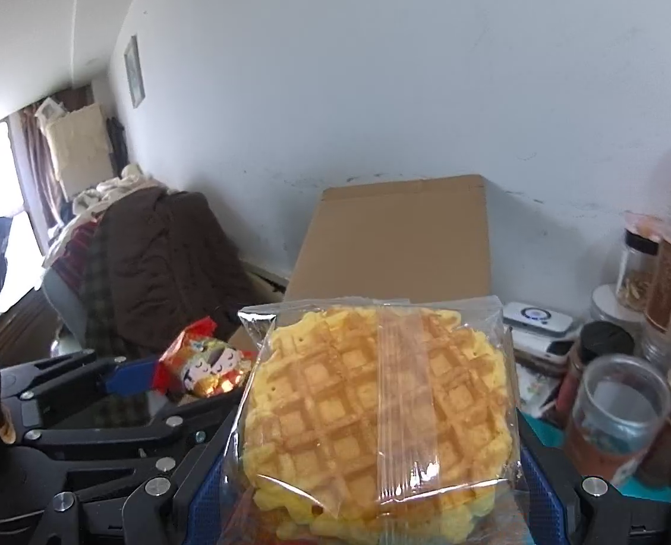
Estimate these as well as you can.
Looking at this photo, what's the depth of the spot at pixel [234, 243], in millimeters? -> Maybe 1230mm.
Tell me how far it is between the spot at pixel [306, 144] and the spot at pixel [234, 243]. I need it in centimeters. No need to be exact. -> 62cm
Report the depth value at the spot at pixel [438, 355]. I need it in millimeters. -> Depth: 105mm.
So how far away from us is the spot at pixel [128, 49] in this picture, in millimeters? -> Approximately 1509mm.
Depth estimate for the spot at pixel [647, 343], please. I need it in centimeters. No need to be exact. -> Looks like 23cm.
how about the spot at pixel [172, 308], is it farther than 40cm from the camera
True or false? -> true
